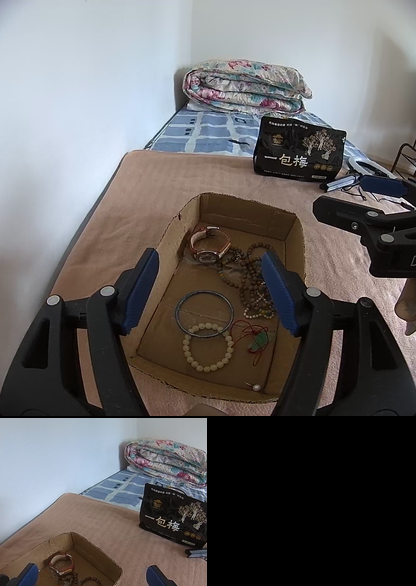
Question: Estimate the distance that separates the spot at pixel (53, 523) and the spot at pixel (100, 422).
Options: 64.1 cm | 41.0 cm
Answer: 64.1 cm

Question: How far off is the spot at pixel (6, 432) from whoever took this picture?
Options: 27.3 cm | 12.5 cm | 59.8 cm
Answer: 27.3 cm

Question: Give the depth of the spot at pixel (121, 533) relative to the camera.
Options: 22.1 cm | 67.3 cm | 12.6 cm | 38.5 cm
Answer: 38.5 cm

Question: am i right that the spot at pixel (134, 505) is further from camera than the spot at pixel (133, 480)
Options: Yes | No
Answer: No

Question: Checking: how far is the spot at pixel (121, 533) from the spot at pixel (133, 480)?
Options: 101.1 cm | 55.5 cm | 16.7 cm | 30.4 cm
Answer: 55.5 cm

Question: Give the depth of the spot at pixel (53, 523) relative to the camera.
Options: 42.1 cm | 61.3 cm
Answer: 42.1 cm

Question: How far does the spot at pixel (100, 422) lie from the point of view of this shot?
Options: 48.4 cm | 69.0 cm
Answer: 69.0 cm

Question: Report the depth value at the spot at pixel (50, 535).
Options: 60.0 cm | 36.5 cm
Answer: 36.5 cm

